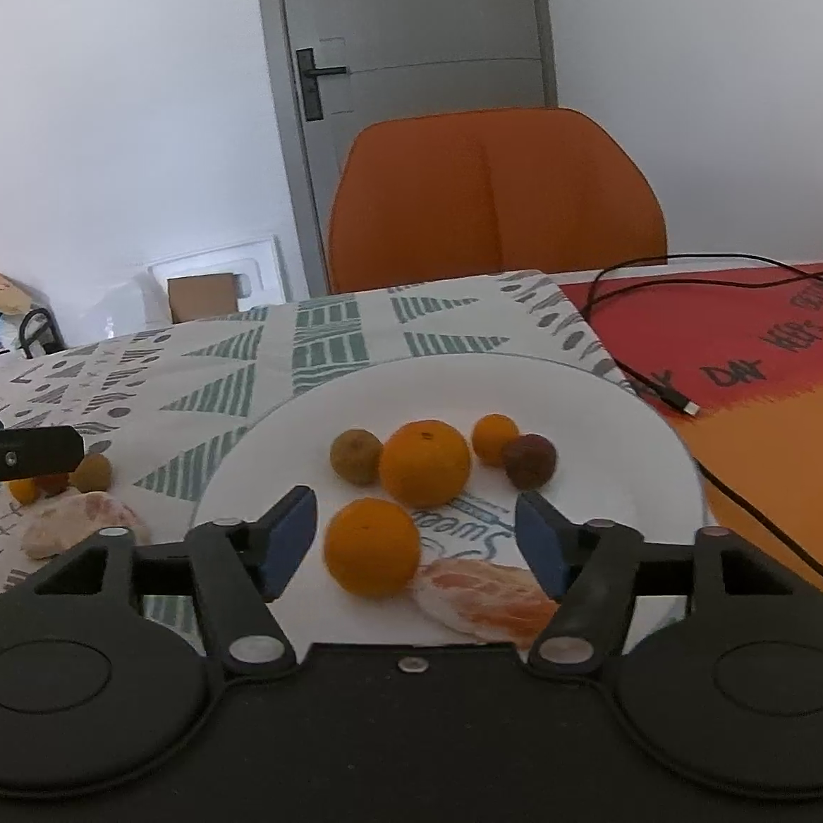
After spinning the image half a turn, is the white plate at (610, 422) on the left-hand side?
Yes.
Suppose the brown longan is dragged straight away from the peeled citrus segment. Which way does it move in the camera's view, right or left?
Left.
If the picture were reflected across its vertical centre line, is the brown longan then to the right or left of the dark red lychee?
Right.
